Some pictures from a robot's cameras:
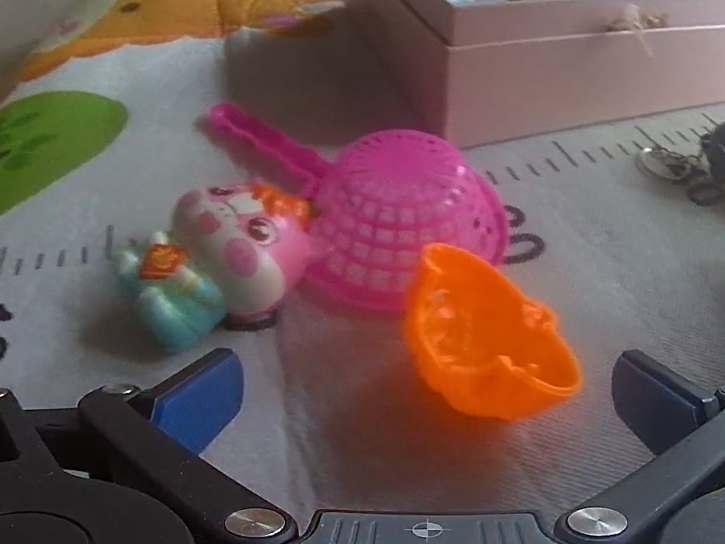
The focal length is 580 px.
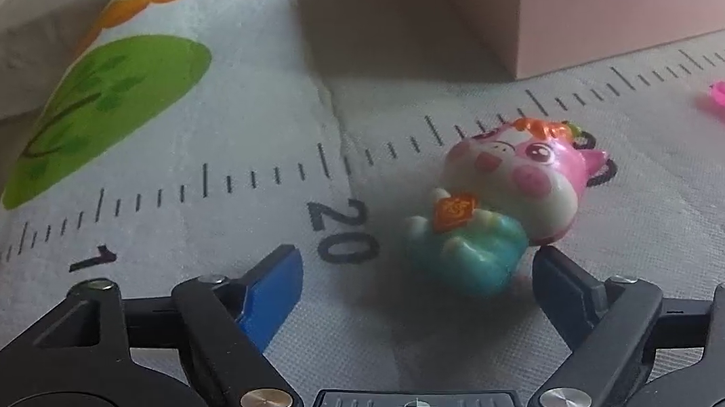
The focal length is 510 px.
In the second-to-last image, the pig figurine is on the left.
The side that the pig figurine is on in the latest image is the right.
